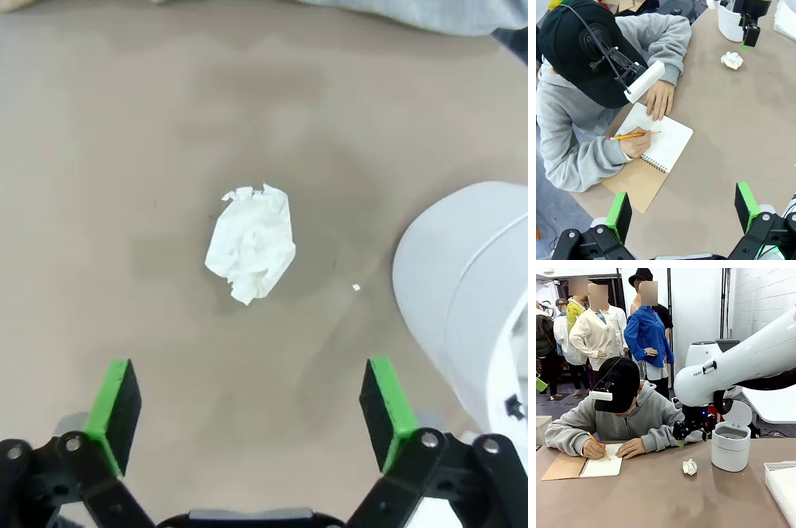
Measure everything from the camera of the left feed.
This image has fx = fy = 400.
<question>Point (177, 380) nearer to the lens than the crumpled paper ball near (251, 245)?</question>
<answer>No</answer>
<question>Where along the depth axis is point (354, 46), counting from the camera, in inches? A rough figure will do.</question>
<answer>9</answer>
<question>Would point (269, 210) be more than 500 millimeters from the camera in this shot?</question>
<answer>No</answer>
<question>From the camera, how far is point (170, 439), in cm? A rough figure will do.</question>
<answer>31</answer>
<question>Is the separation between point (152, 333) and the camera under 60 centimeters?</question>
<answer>Yes</answer>
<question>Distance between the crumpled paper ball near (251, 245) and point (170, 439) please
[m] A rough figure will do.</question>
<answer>0.19</answer>
